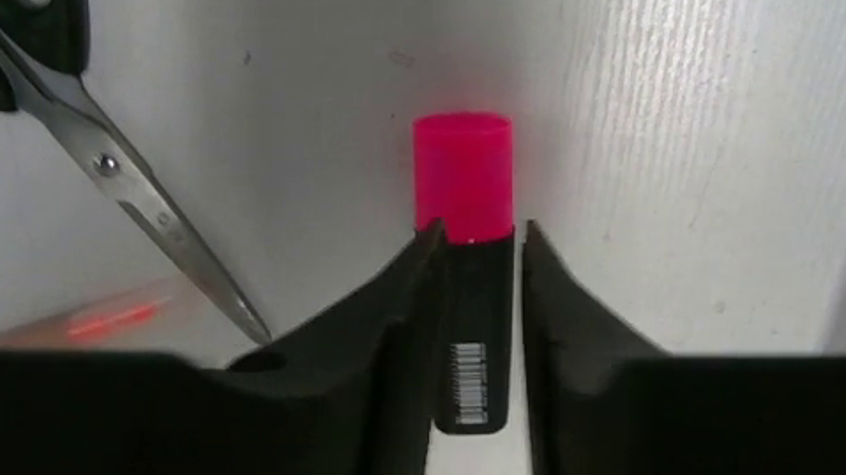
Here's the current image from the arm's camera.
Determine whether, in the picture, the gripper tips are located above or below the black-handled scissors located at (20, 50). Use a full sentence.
The gripper tips appear below the black-handled scissors located at (20, 50) in the picture.
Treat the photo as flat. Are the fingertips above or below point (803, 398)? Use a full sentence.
The fingertips appear above point (803, 398) in the photo.
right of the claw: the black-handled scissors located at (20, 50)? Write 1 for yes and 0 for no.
0
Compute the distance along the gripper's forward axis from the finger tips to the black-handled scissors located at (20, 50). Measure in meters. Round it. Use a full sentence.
The approach depth from the fingertips to the black-handled scissors located at (20, 50) is about 0.05 metres.
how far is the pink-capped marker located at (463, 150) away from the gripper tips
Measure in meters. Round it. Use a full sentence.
Distance from the claw tips to the pink-capped marker located at (463, 150) is estimated at 0.03 metres.
